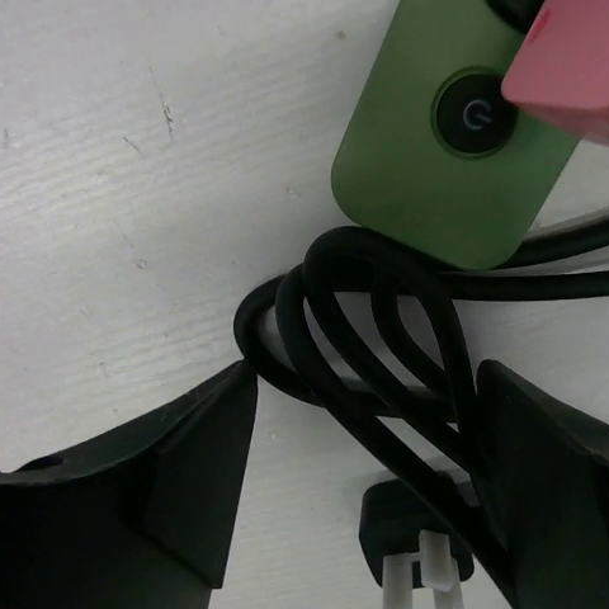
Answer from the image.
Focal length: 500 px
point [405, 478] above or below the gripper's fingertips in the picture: below
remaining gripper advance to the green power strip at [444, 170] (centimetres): 1.6
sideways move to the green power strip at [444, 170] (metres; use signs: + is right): +0.018
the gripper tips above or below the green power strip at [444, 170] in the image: below
